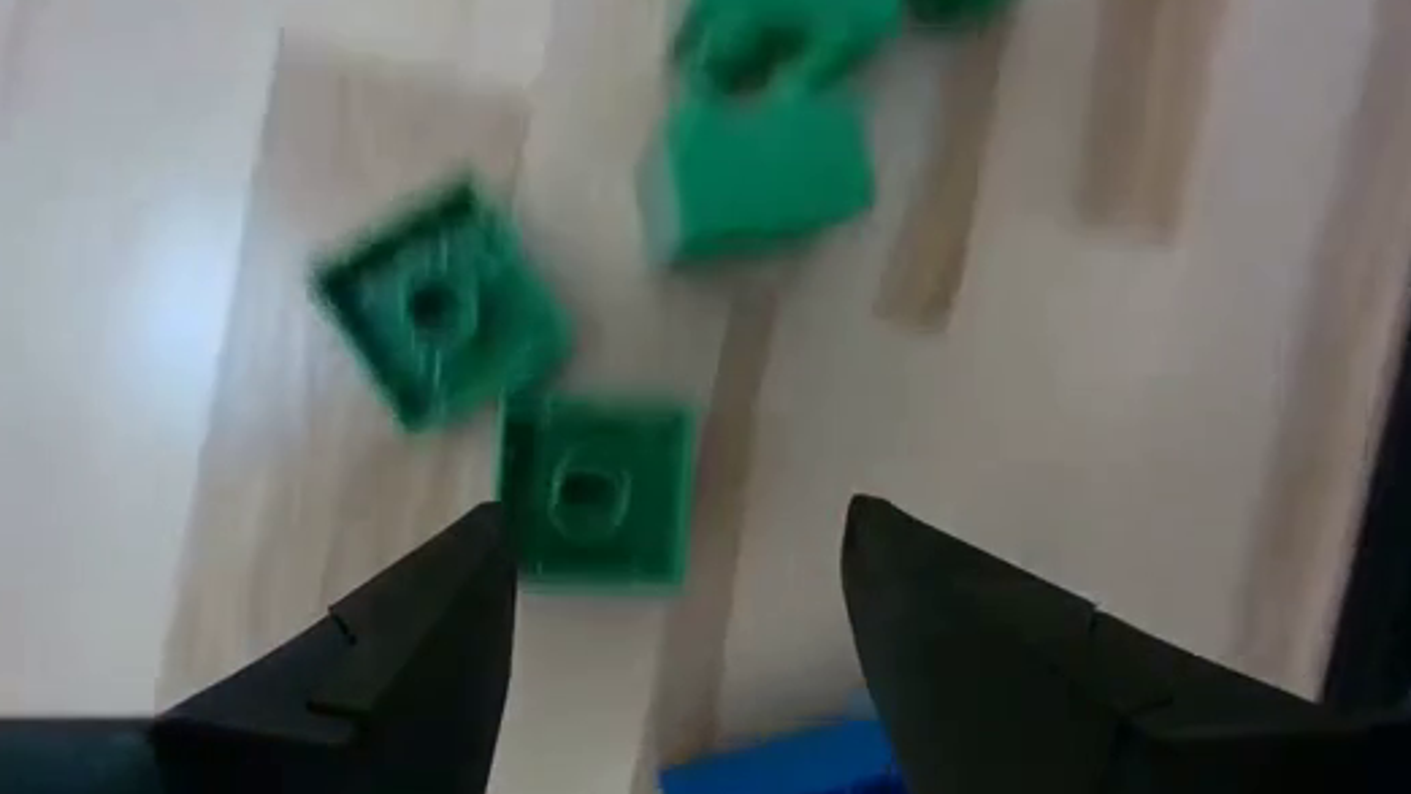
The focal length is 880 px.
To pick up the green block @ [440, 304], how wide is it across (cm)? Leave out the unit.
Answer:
3.0
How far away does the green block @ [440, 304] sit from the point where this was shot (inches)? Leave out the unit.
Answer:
5.5
